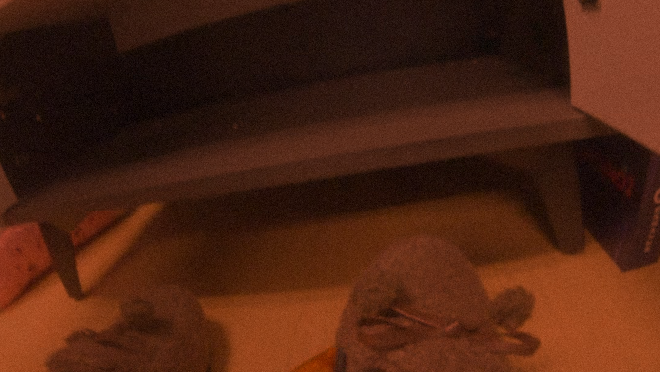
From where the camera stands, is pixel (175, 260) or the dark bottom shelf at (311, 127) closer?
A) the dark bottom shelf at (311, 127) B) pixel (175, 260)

A) the dark bottom shelf at (311, 127)

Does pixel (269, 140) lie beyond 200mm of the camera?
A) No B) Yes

B) Yes

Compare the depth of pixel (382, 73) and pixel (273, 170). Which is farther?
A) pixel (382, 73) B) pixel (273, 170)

A) pixel (382, 73)

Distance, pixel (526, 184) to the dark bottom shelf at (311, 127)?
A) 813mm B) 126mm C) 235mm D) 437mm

C) 235mm

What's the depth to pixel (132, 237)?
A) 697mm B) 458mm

B) 458mm

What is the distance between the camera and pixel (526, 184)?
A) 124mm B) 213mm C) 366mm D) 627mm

C) 366mm

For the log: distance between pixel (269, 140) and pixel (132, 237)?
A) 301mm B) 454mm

A) 301mm

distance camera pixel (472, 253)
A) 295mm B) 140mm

A) 295mm

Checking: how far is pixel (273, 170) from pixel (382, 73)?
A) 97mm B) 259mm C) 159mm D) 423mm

B) 259mm

